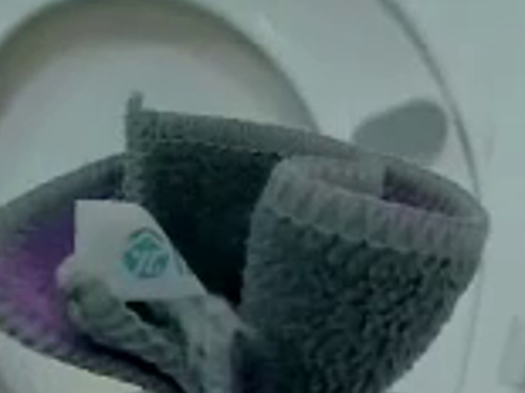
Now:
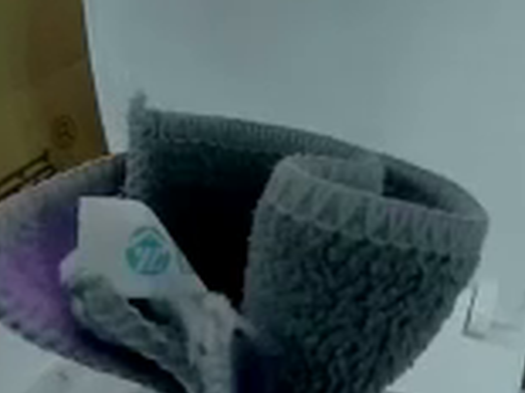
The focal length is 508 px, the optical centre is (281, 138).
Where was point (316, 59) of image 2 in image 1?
hidden
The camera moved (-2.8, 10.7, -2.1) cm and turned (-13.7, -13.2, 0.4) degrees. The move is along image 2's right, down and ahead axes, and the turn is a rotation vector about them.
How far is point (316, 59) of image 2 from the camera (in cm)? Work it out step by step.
In image 1: hidden, so can't triangulate
Estimated depth ≈ 32.3 cm
